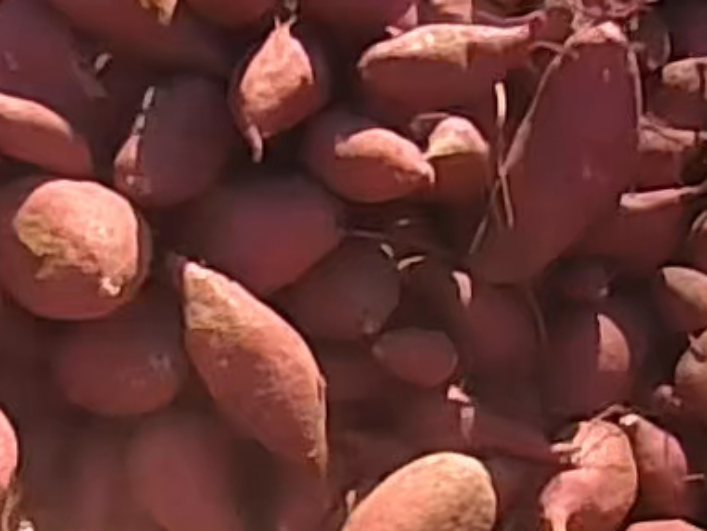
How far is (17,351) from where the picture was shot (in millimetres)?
743

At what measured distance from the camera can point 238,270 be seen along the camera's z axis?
74.6 centimetres

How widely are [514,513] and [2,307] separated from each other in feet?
1.170

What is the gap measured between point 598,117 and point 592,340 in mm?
160

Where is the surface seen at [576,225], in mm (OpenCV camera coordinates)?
(153, -27, 778)

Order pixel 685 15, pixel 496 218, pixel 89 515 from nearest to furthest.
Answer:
pixel 89 515 → pixel 496 218 → pixel 685 15

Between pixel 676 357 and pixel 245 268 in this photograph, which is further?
pixel 676 357

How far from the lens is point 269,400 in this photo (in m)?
0.686

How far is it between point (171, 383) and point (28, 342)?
105 millimetres

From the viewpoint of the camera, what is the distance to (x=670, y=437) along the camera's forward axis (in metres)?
0.786

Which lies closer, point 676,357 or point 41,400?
point 41,400

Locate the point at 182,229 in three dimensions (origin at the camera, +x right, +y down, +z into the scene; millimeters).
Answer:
(-109, -23, 738)

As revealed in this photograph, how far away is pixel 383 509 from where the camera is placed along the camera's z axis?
2.126ft

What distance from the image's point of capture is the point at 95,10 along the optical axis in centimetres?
72.1

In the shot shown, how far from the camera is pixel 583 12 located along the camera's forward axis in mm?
754

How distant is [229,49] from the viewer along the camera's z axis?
2.503ft

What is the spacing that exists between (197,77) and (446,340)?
0.830 feet

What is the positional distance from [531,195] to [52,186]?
31.0 cm

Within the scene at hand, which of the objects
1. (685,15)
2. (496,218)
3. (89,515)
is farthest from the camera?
(685,15)

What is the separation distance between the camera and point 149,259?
69.6 centimetres

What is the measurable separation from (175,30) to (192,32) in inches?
0.45

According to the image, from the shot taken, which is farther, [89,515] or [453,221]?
[453,221]

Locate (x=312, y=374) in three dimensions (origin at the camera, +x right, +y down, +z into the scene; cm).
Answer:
(-2.5, 6.6, 70.6)
